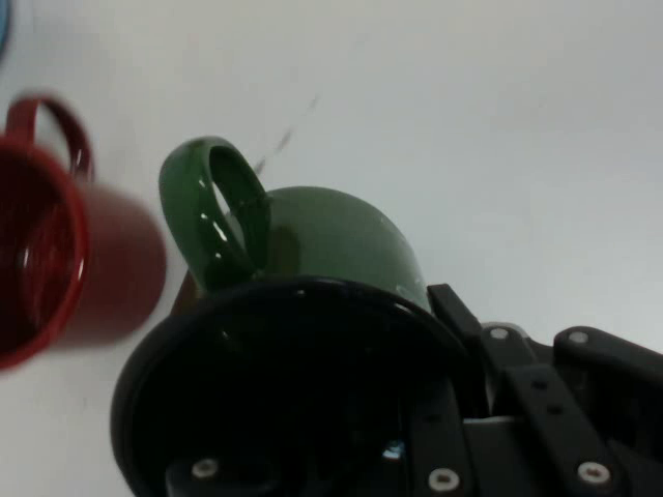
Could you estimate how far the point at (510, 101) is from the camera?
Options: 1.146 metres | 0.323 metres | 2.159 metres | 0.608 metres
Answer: 0.323 metres
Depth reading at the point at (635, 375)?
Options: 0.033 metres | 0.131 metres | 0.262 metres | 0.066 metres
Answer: 0.131 metres
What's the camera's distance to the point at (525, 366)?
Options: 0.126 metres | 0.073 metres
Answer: 0.126 metres
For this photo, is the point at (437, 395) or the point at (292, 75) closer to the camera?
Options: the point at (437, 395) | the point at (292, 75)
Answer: the point at (437, 395)
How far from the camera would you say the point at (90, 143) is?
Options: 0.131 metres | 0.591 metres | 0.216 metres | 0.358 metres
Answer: 0.358 metres
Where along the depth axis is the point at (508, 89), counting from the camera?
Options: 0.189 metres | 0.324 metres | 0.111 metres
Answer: 0.324 metres
